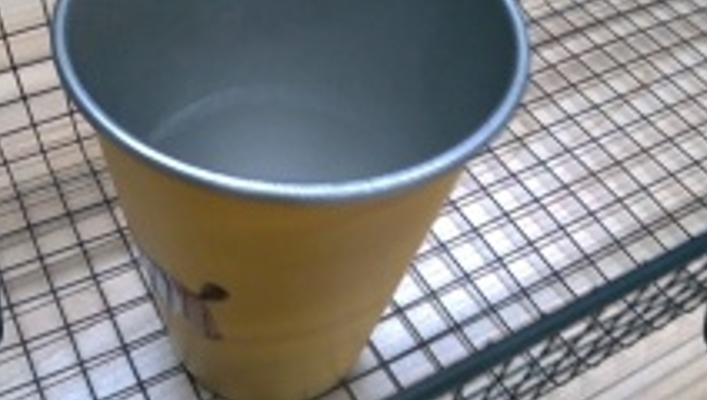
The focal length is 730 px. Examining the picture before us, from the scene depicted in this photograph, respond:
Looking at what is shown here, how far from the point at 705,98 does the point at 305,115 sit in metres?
0.189

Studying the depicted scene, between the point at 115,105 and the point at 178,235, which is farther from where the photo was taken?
the point at 115,105

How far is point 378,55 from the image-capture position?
0.571 feet

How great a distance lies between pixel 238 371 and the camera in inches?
6.94

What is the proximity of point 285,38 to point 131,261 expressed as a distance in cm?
9.1

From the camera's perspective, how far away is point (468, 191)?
0.255m

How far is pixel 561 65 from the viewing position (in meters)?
0.303

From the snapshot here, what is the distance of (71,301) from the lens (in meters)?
0.211

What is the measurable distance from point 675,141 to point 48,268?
0.228 meters

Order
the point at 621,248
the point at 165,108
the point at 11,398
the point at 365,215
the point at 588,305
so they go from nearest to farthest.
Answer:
the point at 365,215 → the point at 588,305 → the point at 165,108 → the point at 11,398 → the point at 621,248

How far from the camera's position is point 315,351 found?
6.59 inches

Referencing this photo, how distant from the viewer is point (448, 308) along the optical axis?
8.97 inches

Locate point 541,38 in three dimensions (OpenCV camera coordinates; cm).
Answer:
(7.9, -6.9, 31.2)

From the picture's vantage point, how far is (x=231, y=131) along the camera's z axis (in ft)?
0.601

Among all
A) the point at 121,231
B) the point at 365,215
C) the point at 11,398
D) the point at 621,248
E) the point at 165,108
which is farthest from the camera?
the point at 621,248

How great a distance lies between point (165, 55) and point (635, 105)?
7.87 inches

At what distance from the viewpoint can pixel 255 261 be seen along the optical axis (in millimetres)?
124

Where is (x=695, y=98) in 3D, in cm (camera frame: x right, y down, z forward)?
(13.4, -4.1, 29.9)

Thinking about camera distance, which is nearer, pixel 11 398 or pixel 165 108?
pixel 165 108

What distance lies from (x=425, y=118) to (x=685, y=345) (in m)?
0.122

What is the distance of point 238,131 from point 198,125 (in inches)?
0.42

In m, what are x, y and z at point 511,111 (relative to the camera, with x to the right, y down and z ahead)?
(0.025, -0.014, 0.120)

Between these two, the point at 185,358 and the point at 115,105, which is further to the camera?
the point at 185,358
